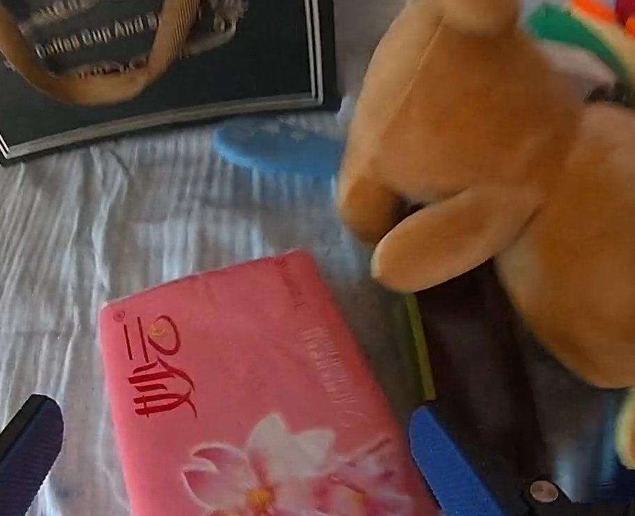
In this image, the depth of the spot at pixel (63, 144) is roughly 27.9 centimeters.
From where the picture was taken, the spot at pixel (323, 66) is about 27.4 centimeters away.
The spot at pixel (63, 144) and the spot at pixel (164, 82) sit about 9.9 centimeters from each other.
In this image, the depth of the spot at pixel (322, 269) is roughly 21.3 centimeters.
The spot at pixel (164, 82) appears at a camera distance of 25.8 centimeters.
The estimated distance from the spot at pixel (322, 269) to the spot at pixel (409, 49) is 11.9 centimeters.
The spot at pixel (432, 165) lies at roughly 13.2 centimeters from the camera.
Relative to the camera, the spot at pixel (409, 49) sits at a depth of 12.0 centimeters.
